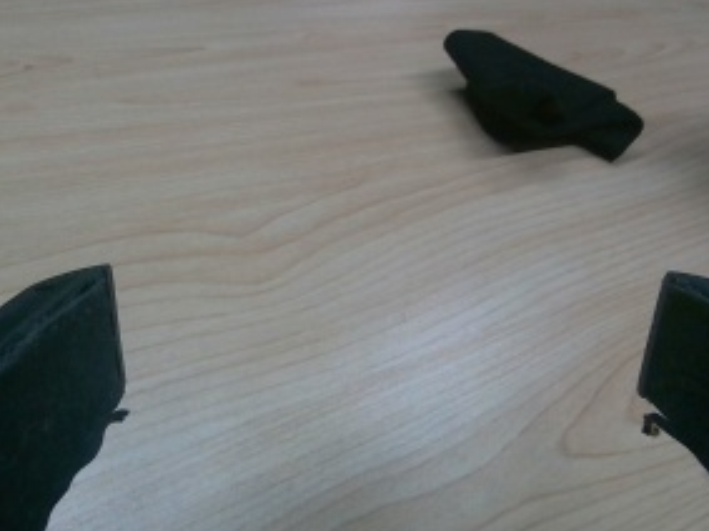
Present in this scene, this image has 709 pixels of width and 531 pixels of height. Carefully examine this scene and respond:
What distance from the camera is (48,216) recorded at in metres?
0.19

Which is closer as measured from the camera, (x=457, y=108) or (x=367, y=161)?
(x=367, y=161)

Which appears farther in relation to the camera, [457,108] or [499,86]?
[457,108]

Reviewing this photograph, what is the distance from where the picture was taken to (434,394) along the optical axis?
163 millimetres

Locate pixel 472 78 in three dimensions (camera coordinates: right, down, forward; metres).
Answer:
(0.060, -0.095, 0.281)

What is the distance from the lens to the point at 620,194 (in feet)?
0.86

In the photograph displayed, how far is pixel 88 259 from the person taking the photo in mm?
180

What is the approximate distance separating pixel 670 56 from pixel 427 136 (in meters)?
0.26

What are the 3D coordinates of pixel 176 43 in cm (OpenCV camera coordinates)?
(-10.3, -12.8, 30.8)

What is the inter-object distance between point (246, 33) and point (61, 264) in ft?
0.70

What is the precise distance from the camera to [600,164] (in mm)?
280

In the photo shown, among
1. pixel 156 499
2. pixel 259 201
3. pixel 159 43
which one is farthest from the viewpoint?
pixel 159 43

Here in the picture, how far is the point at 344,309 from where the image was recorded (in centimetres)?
18.2

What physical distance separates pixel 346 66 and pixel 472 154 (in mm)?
102

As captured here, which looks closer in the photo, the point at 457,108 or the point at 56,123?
the point at 56,123

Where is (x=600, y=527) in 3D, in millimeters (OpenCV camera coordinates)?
(63, 67, 141)

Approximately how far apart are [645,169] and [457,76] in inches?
4.69

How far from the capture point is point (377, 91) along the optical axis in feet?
0.99

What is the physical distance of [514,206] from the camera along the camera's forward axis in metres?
0.24

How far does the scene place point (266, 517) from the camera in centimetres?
12.9

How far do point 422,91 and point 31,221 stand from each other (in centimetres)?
21.3

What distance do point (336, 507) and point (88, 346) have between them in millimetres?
82

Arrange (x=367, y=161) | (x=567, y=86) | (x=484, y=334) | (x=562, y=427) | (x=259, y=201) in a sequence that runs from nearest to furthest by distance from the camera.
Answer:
(x=562, y=427) → (x=484, y=334) → (x=259, y=201) → (x=367, y=161) → (x=567, y=86)
